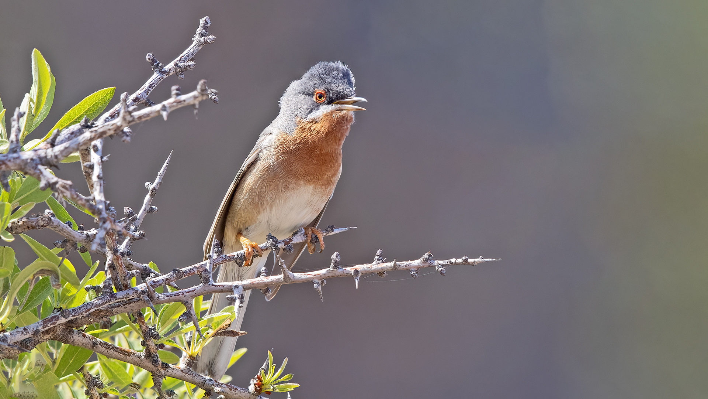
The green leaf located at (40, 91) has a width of 0.008 m.
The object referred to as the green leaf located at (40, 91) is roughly 0.031 m long.
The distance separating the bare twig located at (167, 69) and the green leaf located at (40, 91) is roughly 0.043 m.
